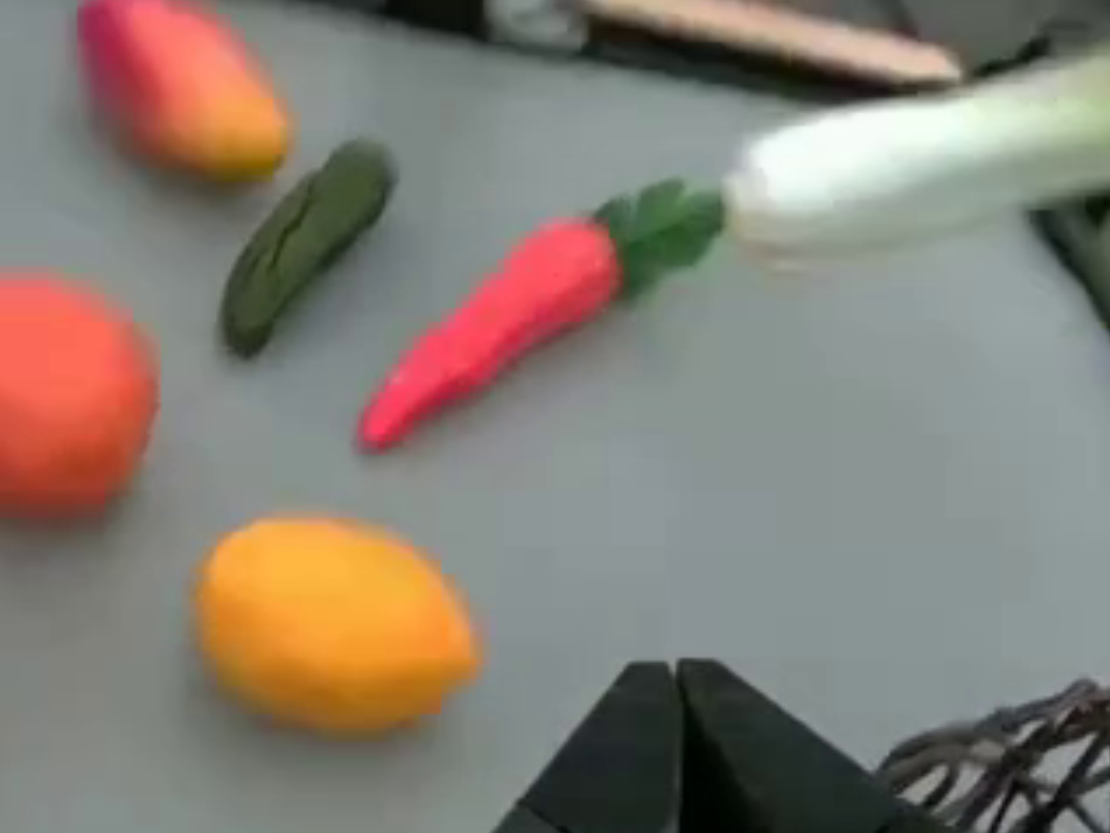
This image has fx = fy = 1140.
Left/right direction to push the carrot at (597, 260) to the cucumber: left.
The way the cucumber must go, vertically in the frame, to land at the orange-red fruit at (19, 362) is down.
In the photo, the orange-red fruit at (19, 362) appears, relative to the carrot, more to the left.
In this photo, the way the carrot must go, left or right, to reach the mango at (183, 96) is left.
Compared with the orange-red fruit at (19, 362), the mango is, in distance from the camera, farther.
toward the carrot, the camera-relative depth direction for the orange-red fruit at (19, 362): farther
